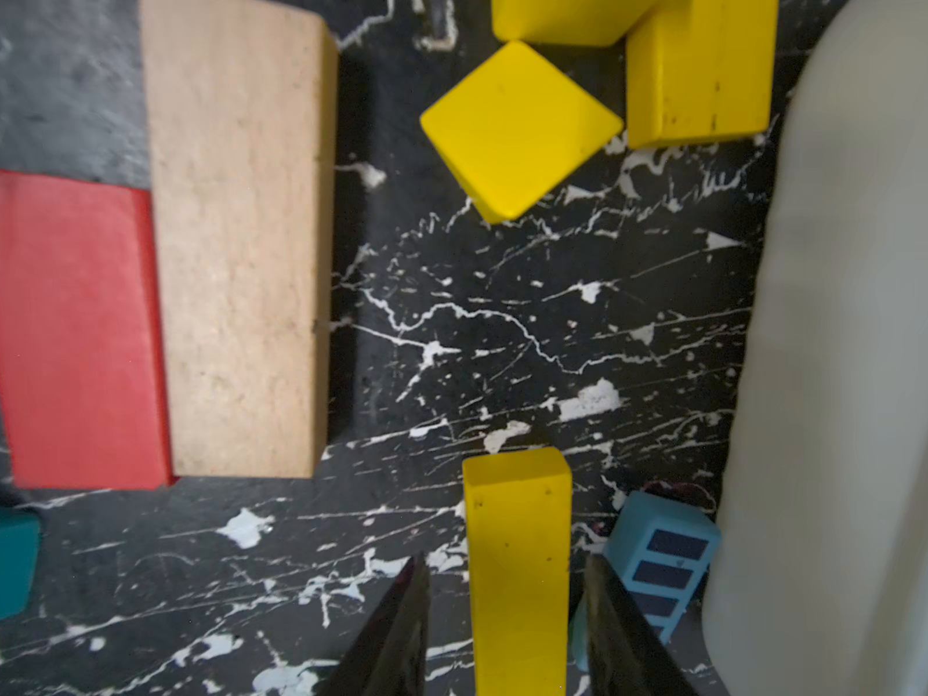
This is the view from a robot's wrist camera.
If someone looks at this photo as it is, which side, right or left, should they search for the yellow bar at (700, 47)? right
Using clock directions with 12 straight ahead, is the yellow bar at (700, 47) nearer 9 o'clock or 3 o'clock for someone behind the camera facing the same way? 3 o'clock
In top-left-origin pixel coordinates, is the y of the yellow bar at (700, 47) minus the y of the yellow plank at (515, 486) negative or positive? negative
